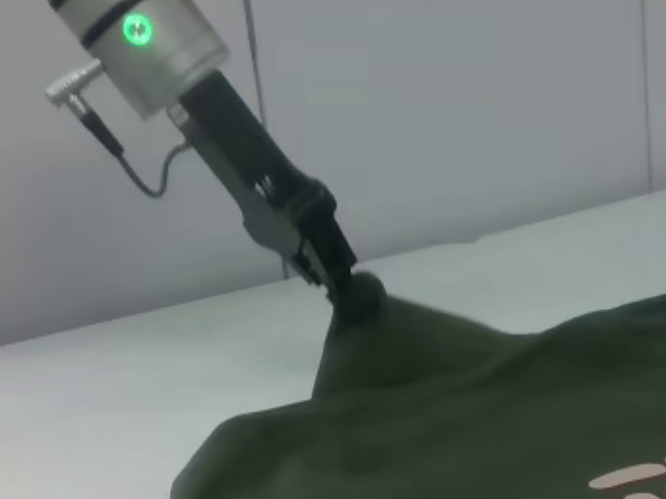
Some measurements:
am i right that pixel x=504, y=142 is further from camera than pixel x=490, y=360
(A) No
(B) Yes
B
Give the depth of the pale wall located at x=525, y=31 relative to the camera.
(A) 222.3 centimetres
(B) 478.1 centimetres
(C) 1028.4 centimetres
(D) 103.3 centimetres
D
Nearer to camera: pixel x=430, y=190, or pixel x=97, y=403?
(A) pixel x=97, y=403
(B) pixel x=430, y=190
A
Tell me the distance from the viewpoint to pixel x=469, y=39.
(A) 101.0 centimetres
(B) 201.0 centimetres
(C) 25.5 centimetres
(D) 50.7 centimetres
A
